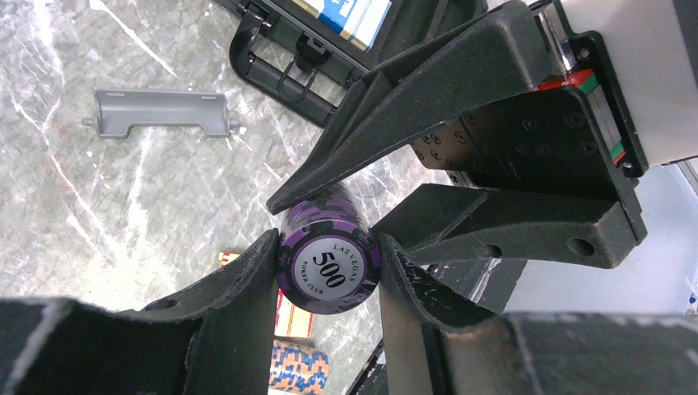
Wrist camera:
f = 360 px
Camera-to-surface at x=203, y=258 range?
31.7 centimeters
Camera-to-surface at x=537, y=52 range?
9.0 centimeters
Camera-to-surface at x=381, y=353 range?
3.1 centimeters
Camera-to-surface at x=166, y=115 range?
31.4 centimeters
